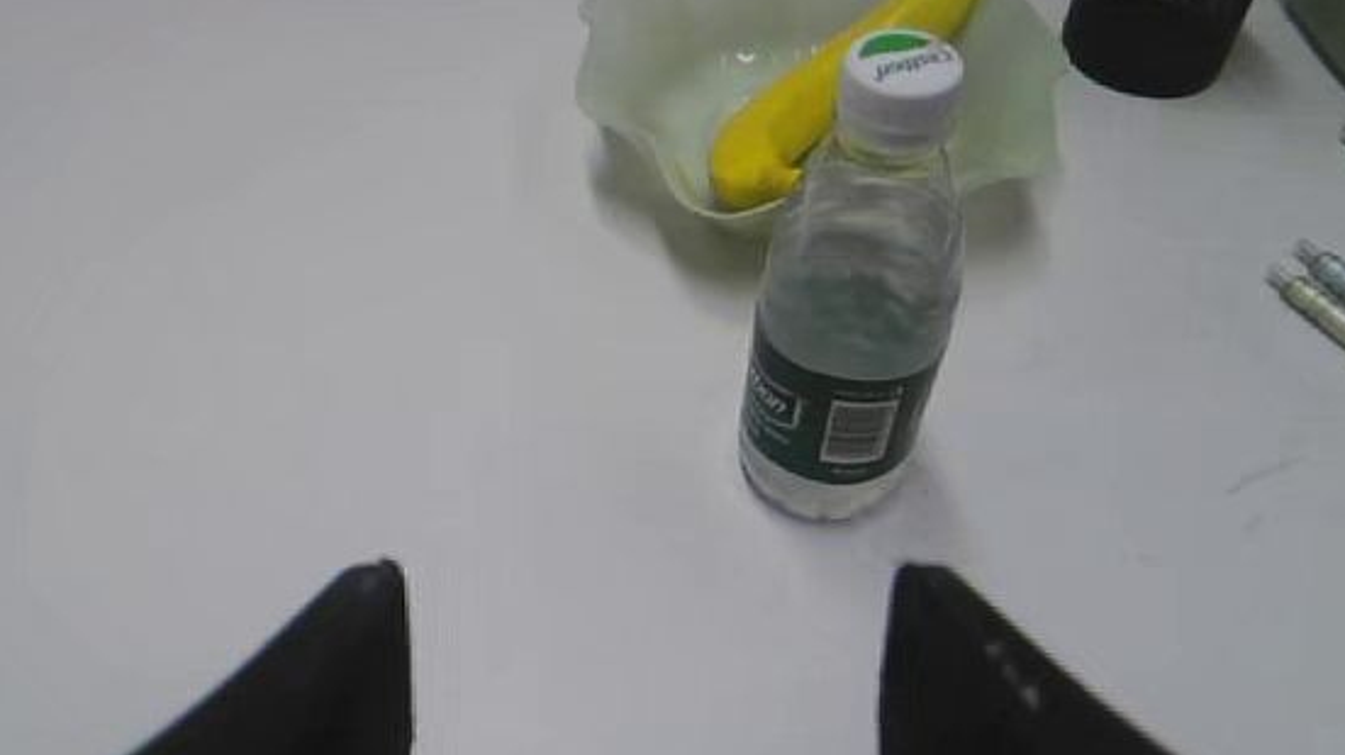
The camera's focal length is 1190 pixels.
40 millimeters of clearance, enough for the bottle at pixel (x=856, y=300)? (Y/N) N
